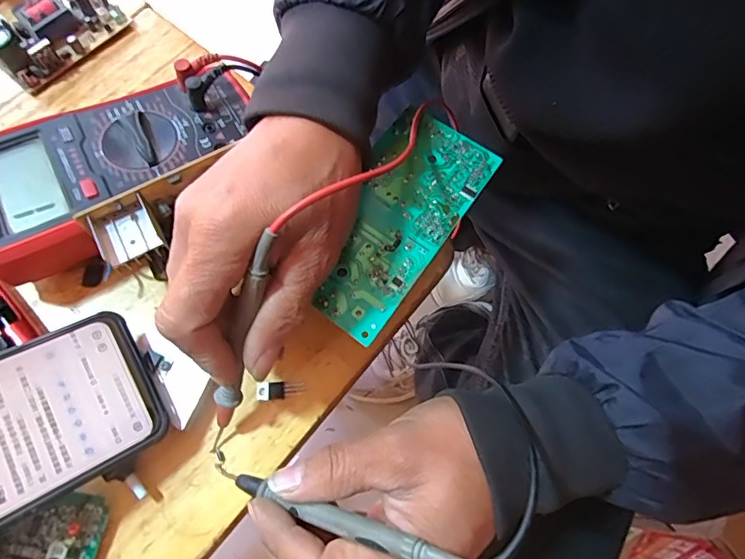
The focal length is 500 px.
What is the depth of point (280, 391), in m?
0.29
